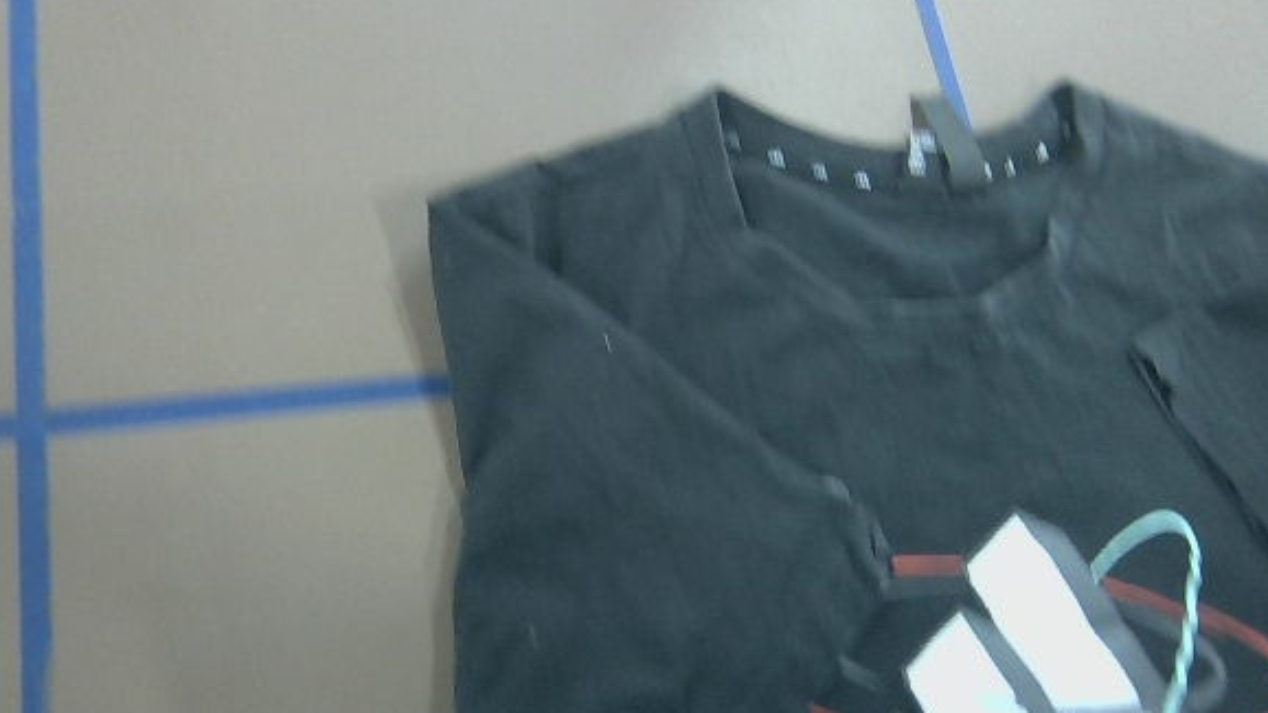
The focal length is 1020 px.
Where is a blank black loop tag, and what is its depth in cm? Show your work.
Pixel: (968, 174)
Edges: (923, 96), (980, 188)
Apparent size = sqrt((980 - 923)^2 + (188 - 96)^2) = 108 px
Physical size: about 5.1 cm
Depth = focal length * physical size / apparent size = 1020 * 5.1 / 108 = 48.2 cm
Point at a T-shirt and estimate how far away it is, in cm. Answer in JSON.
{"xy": [757, 360], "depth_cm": 42.2}
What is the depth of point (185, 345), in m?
0.380
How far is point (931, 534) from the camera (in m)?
0.415
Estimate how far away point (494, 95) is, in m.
0.434
